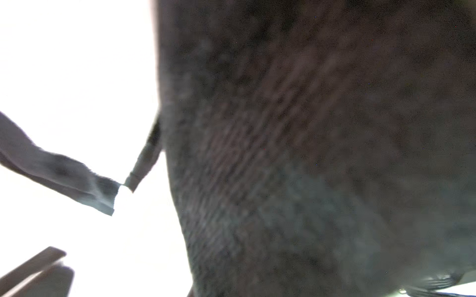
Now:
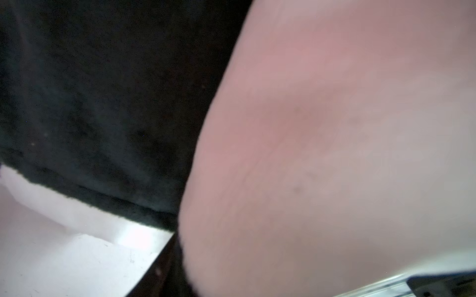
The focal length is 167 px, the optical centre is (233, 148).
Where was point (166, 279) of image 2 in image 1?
on the gripper
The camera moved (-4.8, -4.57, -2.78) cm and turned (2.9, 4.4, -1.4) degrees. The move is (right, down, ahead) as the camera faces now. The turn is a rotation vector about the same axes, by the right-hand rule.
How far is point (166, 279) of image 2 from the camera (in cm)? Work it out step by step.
Match in image 1: it moves with the camera, so can't triangulate
Depth by eye ≈ 6.4 cm
